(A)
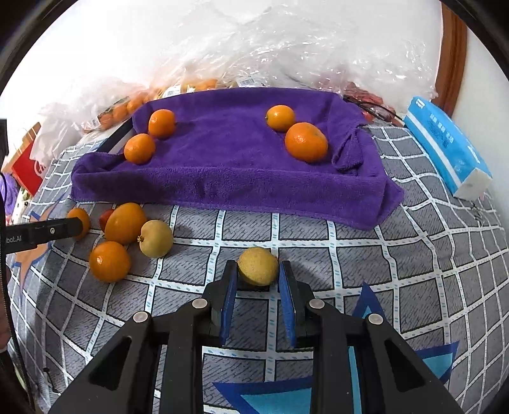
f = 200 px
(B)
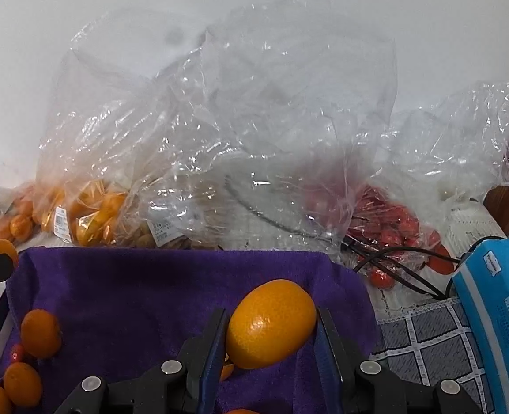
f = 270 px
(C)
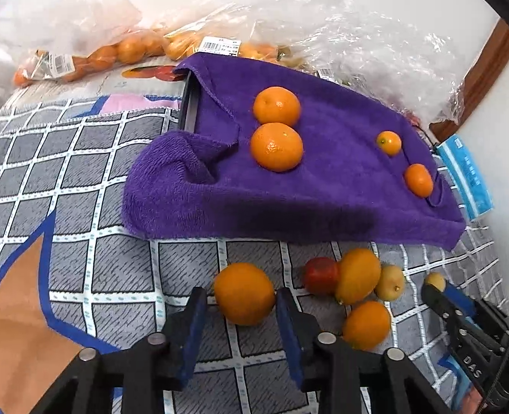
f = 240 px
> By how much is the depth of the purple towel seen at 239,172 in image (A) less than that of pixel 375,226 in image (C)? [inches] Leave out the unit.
1.2
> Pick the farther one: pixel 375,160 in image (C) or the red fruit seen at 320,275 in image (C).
pixel 375,160 in image (C)
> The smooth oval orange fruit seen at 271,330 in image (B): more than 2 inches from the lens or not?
Yes
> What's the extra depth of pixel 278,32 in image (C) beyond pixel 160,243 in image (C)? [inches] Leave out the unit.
5.8
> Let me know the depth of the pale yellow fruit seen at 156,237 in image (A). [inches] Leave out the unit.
4.9
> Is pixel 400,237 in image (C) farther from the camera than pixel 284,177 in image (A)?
Yes
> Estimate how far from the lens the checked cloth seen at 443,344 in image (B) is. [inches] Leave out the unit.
6.0
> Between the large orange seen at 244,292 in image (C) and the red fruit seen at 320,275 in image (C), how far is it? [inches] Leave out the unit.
2.0
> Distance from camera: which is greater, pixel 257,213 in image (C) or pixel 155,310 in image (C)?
pixel 257,213 in image (C)
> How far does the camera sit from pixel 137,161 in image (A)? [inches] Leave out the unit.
7.6
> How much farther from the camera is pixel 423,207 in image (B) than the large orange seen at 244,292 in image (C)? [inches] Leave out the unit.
5.5
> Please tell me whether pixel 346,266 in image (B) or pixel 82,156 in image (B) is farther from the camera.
pixel 82,156 in image (B)
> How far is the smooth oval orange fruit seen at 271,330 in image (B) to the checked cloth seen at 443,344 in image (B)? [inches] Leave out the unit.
6.3
